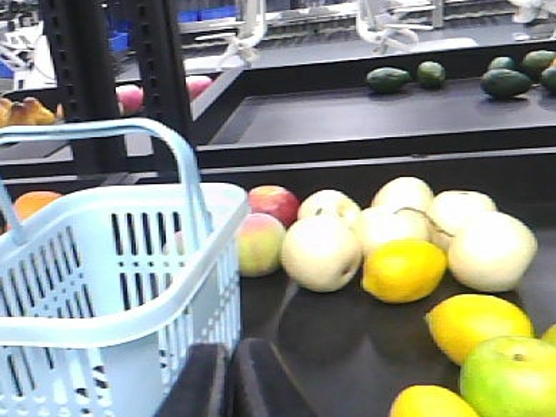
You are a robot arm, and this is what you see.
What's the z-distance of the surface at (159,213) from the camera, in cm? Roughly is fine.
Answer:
About 71 cm.
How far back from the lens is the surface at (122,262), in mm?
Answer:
About 721 mm.
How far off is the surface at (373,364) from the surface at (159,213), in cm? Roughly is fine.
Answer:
About 26 cm.
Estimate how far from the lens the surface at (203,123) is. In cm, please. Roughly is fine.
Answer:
About 136 cm.
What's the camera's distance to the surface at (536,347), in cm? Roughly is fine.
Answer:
About 52 cm.
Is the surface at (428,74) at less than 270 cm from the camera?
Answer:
Yep.
